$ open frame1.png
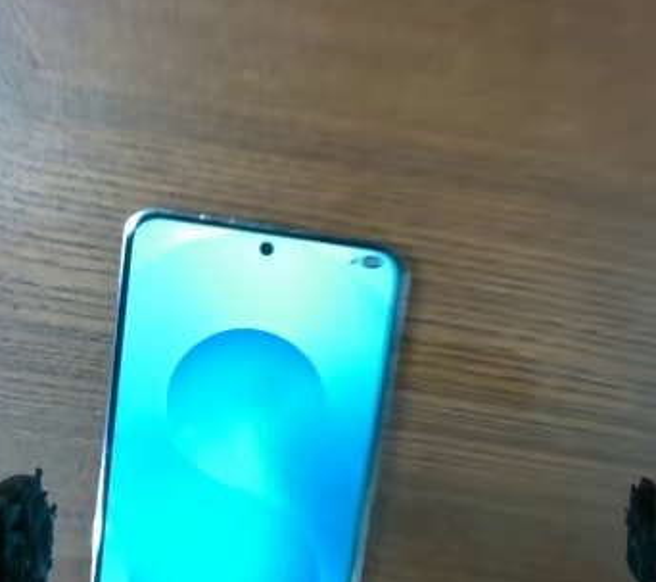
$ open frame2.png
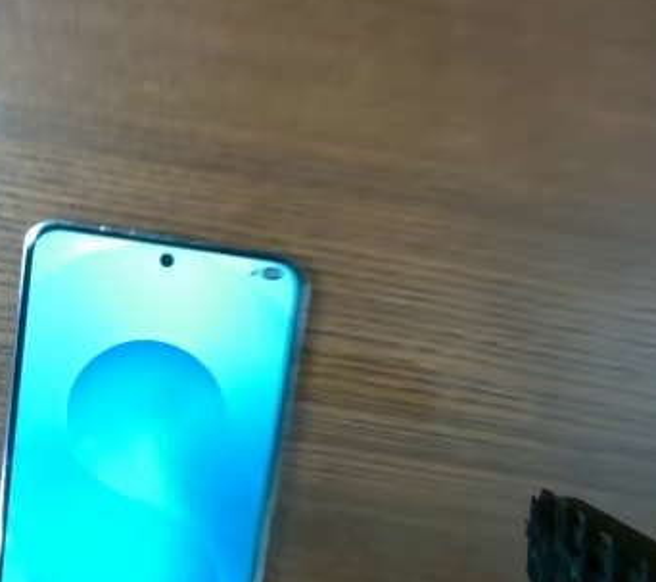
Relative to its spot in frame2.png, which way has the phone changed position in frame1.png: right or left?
right

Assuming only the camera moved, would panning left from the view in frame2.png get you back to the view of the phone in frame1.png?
yes

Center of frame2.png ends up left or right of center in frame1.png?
right

